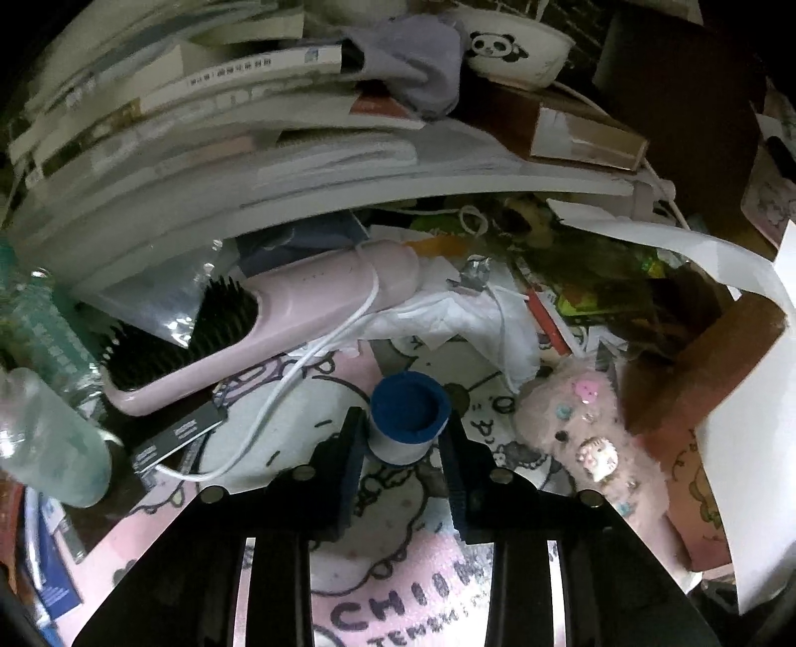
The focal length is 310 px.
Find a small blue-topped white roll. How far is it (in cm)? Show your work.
Pixel: (407, 417)
Endpoints: (370, 401), (438, 435)
Apparent span = √((438 - 370)² + (435 - 401)²) = 76 px
Physical span ≈ 2.8 cm
Depth = focal length · physical span / apparent span = 310 · 2.8 / 76 = 11.4 cm
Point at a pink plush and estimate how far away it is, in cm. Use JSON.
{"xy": [592, 438], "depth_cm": 11.7}
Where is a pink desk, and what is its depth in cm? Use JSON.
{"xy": [398, 588], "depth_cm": 9.8}
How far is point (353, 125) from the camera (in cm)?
12.7
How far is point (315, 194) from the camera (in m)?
0.128
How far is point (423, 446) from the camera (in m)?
0.109
